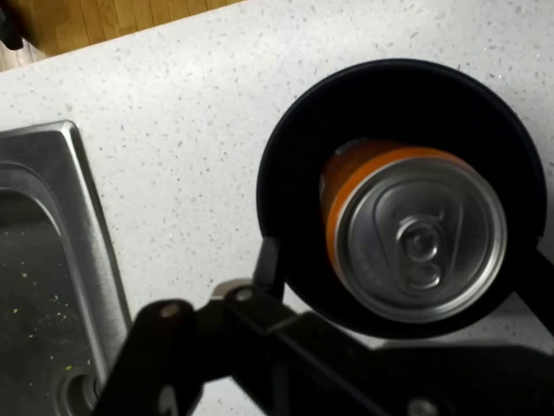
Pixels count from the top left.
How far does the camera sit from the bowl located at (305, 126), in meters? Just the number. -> 0.18
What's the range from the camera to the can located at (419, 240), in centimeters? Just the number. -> 13
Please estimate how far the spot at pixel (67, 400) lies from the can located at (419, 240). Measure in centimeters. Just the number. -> 56
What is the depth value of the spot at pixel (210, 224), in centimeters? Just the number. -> 28
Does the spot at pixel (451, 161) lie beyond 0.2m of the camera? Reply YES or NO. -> NO.
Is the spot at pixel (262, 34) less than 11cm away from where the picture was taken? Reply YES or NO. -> NO.
